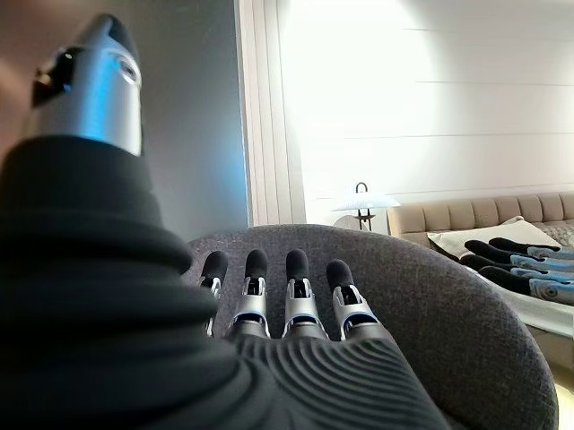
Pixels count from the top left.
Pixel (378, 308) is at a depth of 71.2 centimeters.
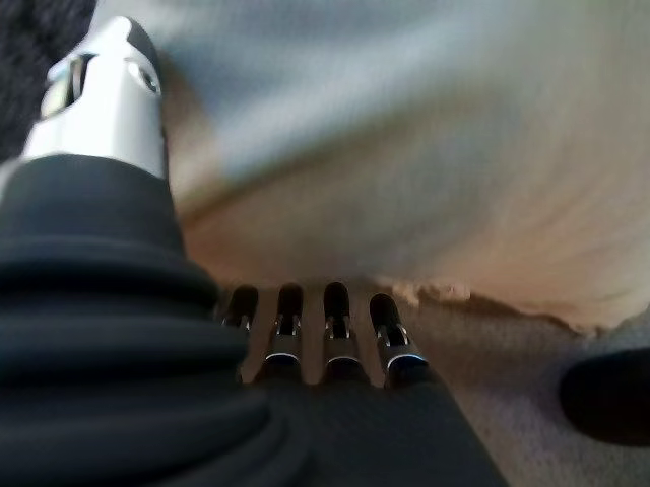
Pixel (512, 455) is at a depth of 27.9 centimeters.
